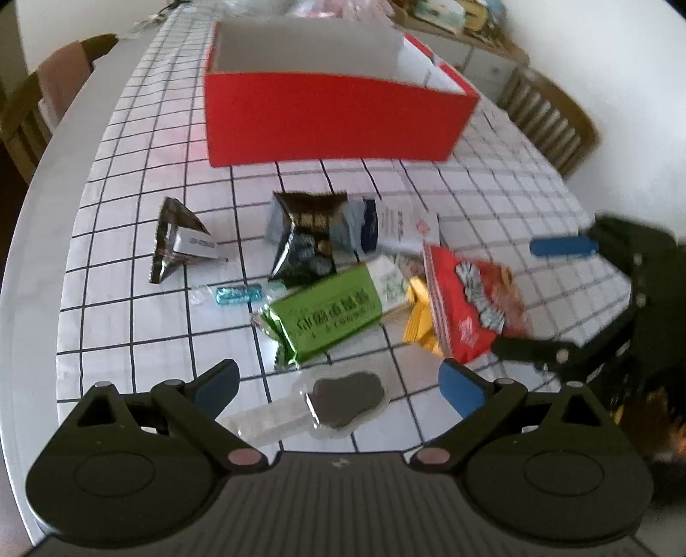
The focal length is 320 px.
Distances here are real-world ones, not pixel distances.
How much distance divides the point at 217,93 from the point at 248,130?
52mm

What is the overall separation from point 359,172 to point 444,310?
0.181 metres

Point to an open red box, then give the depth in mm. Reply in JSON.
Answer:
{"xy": [335, 120], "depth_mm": 276}

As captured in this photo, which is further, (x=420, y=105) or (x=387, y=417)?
(x=420, y=105)

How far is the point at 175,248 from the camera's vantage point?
0.682 ft

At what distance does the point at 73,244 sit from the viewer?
0.725 feet

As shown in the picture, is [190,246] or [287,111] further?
[287,111]

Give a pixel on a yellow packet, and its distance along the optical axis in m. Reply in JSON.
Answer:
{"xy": [422, 317], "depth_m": 0.229}

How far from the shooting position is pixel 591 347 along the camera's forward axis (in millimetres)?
120

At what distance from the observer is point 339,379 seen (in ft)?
0.706

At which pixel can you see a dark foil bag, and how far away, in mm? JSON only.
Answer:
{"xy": [307, 239], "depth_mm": 228}

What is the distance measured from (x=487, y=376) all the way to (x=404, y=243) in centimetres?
13.3

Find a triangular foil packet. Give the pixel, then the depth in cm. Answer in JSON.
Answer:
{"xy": [176, 239], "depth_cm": 20.7}

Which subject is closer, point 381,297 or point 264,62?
point 381,297

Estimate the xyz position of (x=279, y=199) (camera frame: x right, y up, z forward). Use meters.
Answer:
(-0.044, 0.064, 0.229)

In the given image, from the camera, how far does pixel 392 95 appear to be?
258mm

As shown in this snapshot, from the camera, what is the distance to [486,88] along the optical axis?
3.203 ft

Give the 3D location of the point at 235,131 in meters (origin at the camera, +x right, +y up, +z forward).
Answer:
(-0.095, 0.142, 0.259)

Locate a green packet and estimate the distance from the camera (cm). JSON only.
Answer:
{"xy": [330, 317], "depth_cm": 21.8}

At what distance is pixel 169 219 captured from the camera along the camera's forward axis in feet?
0.664

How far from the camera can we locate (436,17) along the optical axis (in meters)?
0.756

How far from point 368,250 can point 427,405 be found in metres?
0.135

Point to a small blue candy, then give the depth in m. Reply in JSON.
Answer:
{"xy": [238, 295], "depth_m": 0.224}
